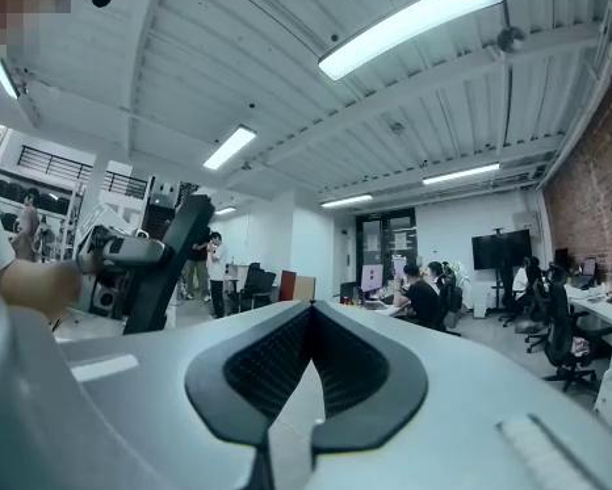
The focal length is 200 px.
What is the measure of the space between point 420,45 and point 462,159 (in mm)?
2345

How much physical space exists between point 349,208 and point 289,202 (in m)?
1.64

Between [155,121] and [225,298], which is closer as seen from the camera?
[155,121]

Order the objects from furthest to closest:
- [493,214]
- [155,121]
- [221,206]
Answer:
[221,206], [493,214], [155,121]

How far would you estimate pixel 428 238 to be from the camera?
168.28 inches

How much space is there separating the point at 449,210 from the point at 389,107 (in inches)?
141.89

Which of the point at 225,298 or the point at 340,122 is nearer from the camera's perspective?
the point at 340,122

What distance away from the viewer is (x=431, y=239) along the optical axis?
4.24 meters

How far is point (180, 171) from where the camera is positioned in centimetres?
339.6

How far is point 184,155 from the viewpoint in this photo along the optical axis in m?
3.04

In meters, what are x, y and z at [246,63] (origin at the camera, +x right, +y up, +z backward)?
(-0.558, 1.561, -1.263)

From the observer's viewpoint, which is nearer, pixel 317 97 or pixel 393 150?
pixel 317 97

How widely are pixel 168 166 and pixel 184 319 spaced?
9.477 ft

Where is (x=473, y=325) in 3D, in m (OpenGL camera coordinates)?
(3.012, -1.622, -2.982)

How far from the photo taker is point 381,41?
72.1cm

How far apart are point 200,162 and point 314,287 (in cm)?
342.2

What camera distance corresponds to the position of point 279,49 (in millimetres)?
1122

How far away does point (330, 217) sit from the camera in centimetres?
495.3

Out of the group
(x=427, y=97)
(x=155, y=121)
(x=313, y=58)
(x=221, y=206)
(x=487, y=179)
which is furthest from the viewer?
(x=221, y=206)

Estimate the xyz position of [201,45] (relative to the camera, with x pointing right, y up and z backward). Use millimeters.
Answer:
(-916, 1598, -1027)

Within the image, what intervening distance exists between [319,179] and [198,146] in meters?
2.38

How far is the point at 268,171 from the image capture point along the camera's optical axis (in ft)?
11.78

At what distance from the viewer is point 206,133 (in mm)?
2357
